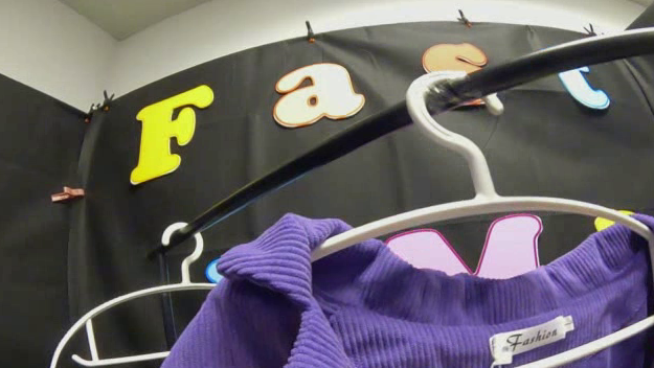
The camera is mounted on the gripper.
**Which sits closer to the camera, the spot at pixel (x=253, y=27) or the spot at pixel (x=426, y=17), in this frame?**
Of the spot at pixel (x=253, y=27) and the spot at pixel (x=426, y=17), the shallower in depth is the spot at pixel (x=426, y=17).

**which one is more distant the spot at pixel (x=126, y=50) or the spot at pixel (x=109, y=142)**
From the camera's viewpoint, the farther of the spot at pixel (x=126, y=50) and the spot at pixel (x=109, y=142) is the spot at pixel (x=126, y=50).

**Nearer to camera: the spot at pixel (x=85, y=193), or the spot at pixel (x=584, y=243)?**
Comparing the spot at pixel (x=85, y=193) with the spot at pixel (x=584, y=243), the nearer to the camera is the spot at pixel (x=584, y=243).

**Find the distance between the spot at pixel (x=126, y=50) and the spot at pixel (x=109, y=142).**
In the real scene, the spot at pixel (x=126, y=50) and the spot at pixel (x=109, y=142) are separated by 1210 millimetres, point to point.

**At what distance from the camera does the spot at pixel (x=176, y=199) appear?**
In camera coordinates, the spot at pixel (x=176, y=199) has a depth of 818 millimetres.

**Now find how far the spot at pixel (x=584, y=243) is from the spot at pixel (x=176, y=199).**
Between the spot at pixel (x=176, y=199) and the spot at pixel (x=584, y=243), the distance is 858 millimetres.

